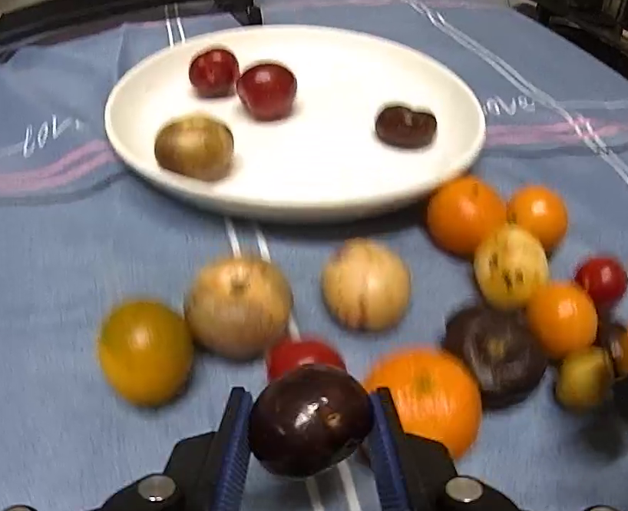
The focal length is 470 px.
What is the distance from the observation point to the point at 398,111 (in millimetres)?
296

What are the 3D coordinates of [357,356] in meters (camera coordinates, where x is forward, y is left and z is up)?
(0.197, -0.019, -0.043)

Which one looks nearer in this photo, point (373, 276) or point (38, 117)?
point (373, 276)

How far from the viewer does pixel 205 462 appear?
3.32 inches

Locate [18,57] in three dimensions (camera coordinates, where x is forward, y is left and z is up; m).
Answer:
(0.434, 0.338, 0.234)

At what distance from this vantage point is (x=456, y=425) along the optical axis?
5.62 inches

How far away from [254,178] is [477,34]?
1.272 feet

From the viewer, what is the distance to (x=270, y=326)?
0.599 ft

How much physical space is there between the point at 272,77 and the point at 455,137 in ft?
0.421

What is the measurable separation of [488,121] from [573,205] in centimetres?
10.7

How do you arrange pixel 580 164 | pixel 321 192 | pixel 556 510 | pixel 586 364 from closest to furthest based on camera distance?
1. pixel 556 510
2. pixel 586 364
3. pixel 321 192
4. pixel 580 164

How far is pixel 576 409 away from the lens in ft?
0.579

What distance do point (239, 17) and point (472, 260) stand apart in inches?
16.87

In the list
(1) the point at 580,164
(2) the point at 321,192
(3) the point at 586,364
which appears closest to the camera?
(3) the point at 586,364

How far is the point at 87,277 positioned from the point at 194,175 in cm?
8.0

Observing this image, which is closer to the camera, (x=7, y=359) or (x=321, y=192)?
(x=7, y=359)

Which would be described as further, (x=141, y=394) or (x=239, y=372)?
(x=239, y=372)

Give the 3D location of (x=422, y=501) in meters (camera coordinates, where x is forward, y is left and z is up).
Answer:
(0.074, -0.019, -0.043)

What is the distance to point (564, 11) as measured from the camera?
105.1cm

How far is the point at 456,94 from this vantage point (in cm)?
32.5

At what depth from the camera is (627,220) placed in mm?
279

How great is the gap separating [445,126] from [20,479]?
32.3 cm

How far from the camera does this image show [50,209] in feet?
0.825
